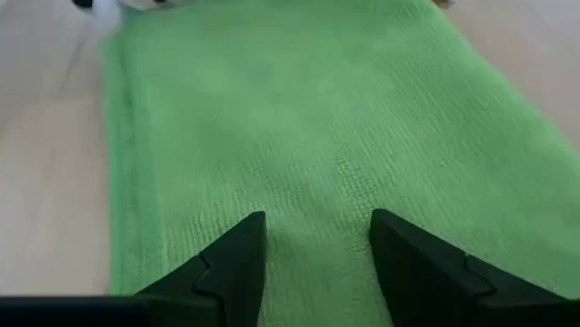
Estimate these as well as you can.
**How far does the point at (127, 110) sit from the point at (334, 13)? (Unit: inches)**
4.2 in.

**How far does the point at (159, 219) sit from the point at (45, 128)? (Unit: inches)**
3.3 in.

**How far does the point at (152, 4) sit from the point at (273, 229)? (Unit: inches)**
6.7 in.

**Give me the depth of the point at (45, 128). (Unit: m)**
0.157 m.

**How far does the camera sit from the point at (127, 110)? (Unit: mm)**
153 mm.

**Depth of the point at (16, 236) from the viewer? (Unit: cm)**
12.7 cm.

